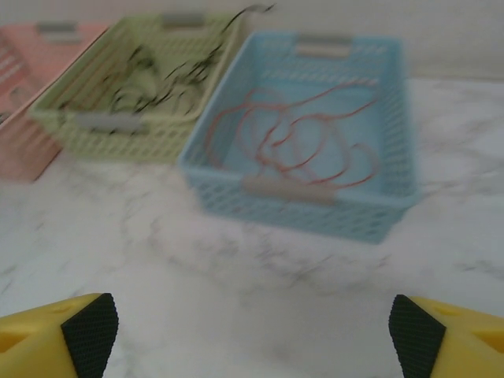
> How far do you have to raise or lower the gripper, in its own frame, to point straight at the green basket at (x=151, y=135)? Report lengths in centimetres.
2.5 cm down
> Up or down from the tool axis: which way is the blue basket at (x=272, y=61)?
up
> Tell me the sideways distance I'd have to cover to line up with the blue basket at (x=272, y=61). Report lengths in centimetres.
2.6 cm right
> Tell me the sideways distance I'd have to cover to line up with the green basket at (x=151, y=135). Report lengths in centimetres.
11.8 cm left
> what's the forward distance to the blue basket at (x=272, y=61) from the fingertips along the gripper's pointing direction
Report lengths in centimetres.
43.4 cm
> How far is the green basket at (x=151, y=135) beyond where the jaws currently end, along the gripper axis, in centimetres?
27.8 cm
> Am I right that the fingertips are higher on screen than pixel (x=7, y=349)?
yes
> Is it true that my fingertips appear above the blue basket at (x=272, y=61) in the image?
no
